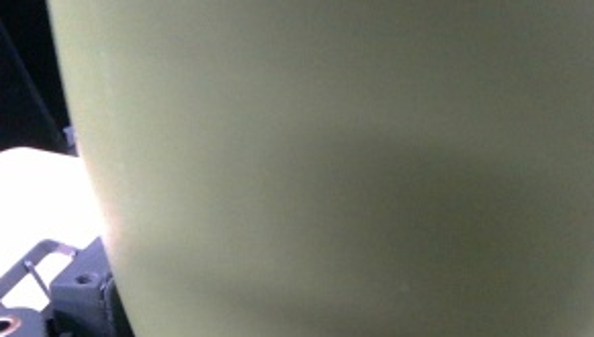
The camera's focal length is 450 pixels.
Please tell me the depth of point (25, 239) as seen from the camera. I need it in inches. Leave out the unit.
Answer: 14.5
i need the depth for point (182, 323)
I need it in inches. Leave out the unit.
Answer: 2.3
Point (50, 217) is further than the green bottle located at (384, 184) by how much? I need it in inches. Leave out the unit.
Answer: 13.6
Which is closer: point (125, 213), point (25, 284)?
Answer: point (125, 213)
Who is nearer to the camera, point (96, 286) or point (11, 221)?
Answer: point (96, 286)
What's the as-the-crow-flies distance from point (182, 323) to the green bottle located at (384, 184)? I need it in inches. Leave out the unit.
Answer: 1.4
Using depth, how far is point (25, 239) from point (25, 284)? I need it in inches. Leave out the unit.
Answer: 2.4
